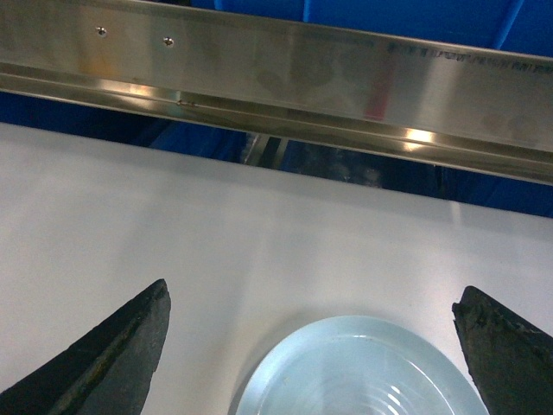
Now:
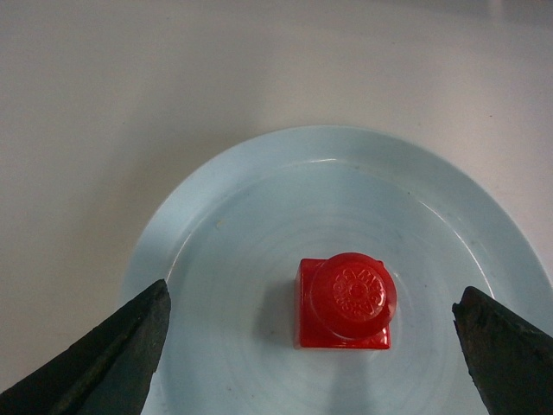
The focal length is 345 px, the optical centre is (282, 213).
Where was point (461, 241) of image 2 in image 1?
[440, 395]
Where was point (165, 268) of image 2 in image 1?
[255, 413]
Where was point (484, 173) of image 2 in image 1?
[453, 342]
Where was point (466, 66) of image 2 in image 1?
[439, 259]
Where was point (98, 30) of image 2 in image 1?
[198, 231]
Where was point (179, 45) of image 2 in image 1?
[251, 243]
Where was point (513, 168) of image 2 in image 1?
hidden
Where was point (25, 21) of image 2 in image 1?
[152, 224]
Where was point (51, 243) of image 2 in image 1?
[179, 391]
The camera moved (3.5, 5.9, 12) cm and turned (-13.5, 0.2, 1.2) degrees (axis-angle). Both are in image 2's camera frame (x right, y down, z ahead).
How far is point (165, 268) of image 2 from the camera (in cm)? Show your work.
In image 1: (255, 413)
Lens distortion: small
With the camera's turn undone = (255, 413) rotated by (13.5, -0.2, -1.2) degrees = (259, 316)
Shift in x = 259 - 165 = 94 px
Pixels from centre = 259 - 282 = -23 px
Depth = (focal length · move right - pixels from centre · move ahead) / shift = (345 · 3.5 - (-23) · 12) / 94 = (1207.5 - (-276)) / 94 = 1483.5 / 94 = 15.8 cm
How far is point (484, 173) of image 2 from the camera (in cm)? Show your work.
In image 1: (453, 342)
Lens distortion: small
With the camera's turn undone = (453, 342) rotated by (13.5, -0.2, -1.2) degrees = (444, 252)
Shift in y = 252 - 173 = 79 px
Pixels from centre = 252 - 213 = 39 px
Depth = (focal length · move down - pixels from centre · move ahead) / shift = (345 · 5.9 - 39 · 12) / 79 = (2035.5 - 468) / 79 = 1567.5 / 79 = 19.8 cm
